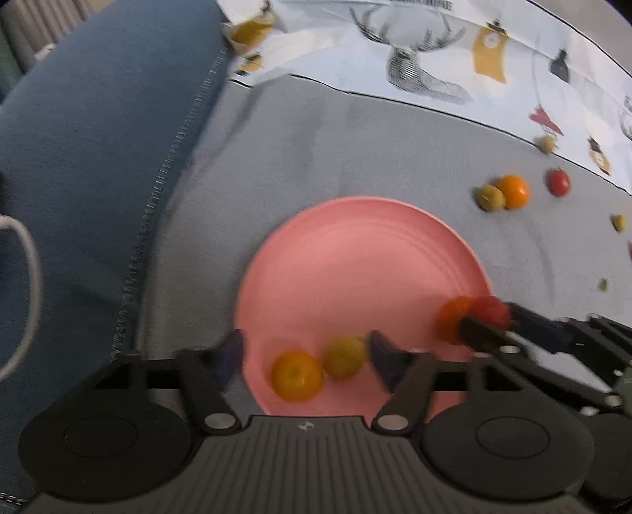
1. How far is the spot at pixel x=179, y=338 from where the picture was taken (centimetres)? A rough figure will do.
Approximately 20 cm
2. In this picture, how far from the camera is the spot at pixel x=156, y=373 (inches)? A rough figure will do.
Approximately 3 in
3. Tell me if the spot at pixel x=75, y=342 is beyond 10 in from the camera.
No
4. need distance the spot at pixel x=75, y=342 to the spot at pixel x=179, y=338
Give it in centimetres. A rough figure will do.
Approximately 8 cm
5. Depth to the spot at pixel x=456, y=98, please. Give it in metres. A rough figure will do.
Approximately 0.32 m
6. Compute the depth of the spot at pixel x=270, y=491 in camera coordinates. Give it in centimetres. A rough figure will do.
Approximately 4 cm
